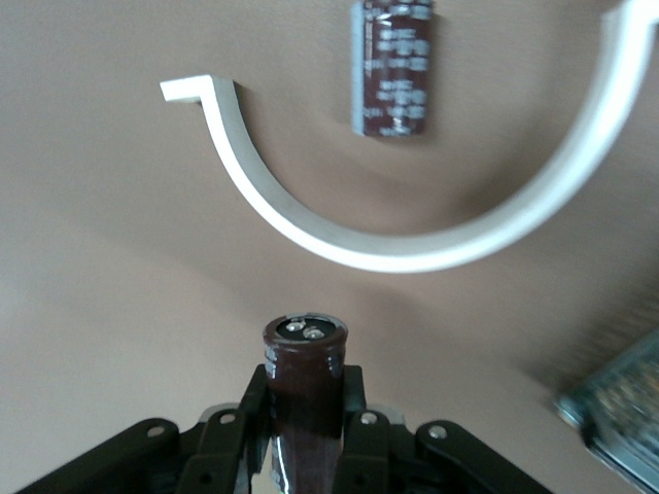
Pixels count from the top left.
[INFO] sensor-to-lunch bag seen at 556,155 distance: not found
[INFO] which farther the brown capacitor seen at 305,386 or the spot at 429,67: the spot at 429,67
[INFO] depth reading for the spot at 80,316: 277 mm
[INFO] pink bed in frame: nope
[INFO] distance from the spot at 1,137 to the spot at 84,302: 112 mm
